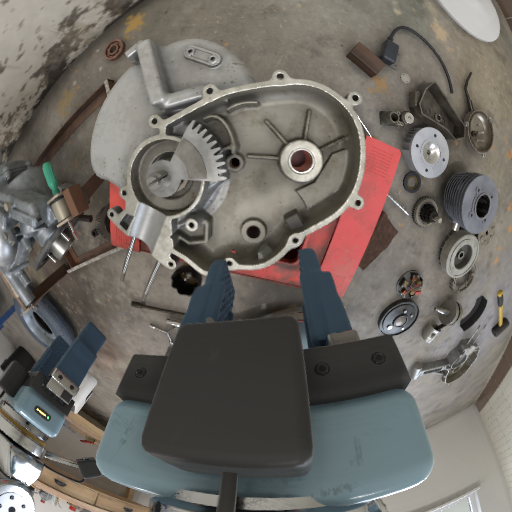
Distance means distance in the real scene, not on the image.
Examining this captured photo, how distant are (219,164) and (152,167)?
76 mm

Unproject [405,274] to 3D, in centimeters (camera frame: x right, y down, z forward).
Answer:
(43.5, 5.4, 58.5)

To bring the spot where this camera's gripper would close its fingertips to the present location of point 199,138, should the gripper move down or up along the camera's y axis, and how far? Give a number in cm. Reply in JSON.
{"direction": "up", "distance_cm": 13.0}

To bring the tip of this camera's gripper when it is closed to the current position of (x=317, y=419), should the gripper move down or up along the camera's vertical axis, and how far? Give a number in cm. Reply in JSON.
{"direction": "down", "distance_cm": 3.0}

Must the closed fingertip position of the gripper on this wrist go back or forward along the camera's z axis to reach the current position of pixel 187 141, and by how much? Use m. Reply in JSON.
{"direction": "forward", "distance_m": 0.055}

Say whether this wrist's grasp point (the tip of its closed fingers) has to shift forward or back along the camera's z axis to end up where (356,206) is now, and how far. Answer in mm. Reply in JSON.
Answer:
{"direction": "forward", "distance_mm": 85}

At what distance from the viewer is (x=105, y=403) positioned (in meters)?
1.215

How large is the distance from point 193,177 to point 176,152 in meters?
0.033

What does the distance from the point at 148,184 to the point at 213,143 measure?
0.259 ft

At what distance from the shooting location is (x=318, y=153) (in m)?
0.238

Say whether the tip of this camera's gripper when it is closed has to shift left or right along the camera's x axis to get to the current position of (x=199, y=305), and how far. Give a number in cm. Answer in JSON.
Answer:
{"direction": "left", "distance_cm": 3.5}

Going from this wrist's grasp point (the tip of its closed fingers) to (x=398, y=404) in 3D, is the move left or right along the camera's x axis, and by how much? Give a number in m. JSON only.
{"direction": "right", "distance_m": 0.031}

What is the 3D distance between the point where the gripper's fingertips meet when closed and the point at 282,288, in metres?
0.484

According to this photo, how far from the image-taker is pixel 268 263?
0.283 meters

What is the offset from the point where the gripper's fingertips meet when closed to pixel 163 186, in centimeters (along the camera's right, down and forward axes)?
(-10.0, -8.2, 6.1)

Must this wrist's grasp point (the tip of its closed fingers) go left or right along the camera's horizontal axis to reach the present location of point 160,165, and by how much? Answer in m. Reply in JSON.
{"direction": "left", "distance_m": 0.110}

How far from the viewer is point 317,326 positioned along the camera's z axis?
3.52 inches

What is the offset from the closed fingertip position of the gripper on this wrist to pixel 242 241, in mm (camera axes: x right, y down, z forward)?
(-24, -30, 153)

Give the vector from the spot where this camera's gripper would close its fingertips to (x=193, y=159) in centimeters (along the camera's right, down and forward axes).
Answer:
(-7.0, -11.0, 6.4)

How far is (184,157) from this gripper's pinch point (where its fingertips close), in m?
0.152
